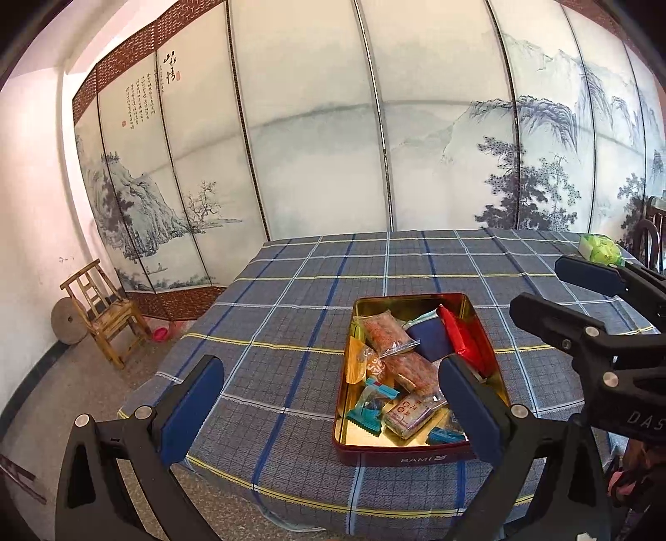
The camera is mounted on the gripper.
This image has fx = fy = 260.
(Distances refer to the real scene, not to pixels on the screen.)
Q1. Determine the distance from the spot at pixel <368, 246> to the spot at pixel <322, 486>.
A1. The vector from the spot at pixel <368, 246> to the spot at pixel <322, 486> has a length of 584 mm.

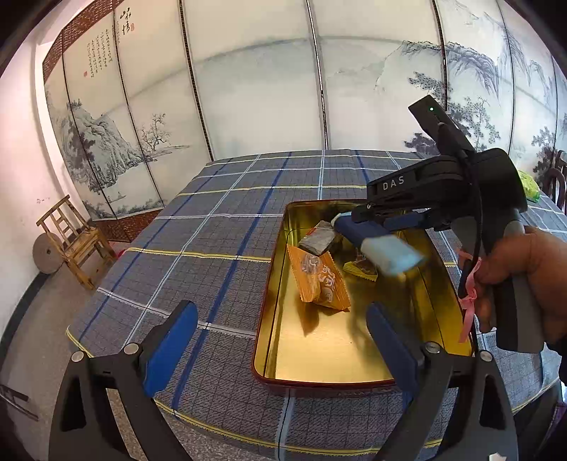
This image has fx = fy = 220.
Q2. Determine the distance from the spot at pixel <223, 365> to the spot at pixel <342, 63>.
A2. The vector from the spot at pixel <223, 365> to the spot at pixel <342, 63> has a length of 879 mm.

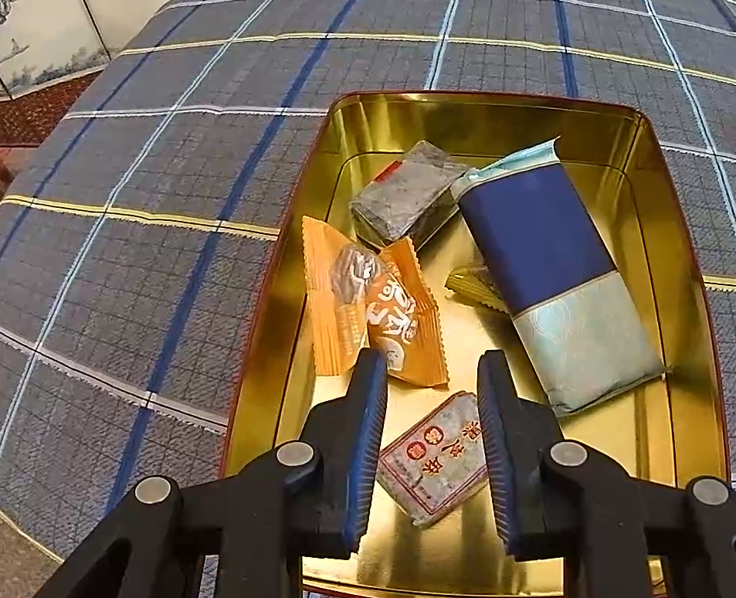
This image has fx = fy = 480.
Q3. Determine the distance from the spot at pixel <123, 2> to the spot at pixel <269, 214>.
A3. The vector from the spot at pixel <123, 2> to the spot at pixel <269, 214> has a length of 1015 mm.

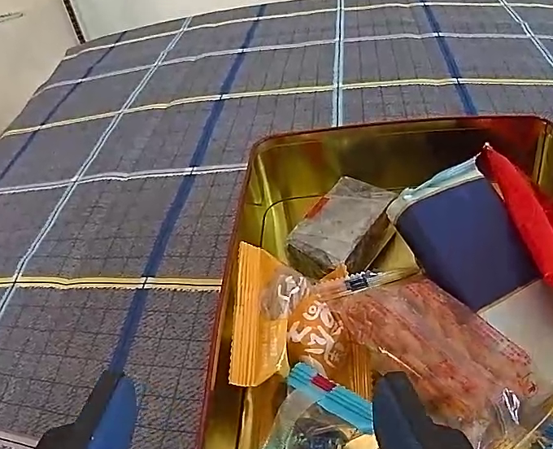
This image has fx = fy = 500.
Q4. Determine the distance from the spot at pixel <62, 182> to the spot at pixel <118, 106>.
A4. The vector from the spot at pixel <62, 182> to the spot at pixel <118, 106> has a length of 123 mm.

